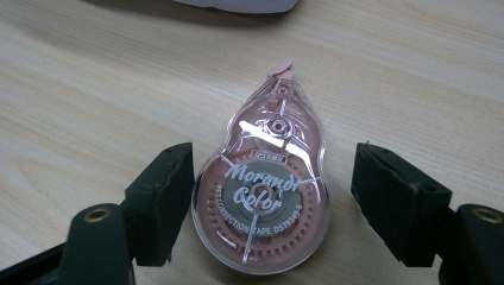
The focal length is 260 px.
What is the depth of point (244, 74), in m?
0.14
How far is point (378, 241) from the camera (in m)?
0.10
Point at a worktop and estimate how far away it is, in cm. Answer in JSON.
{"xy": [88, 89], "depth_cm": 13.5}
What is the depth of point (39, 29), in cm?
15.6
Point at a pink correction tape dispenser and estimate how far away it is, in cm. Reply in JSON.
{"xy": [265, 190], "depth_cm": 8.2}
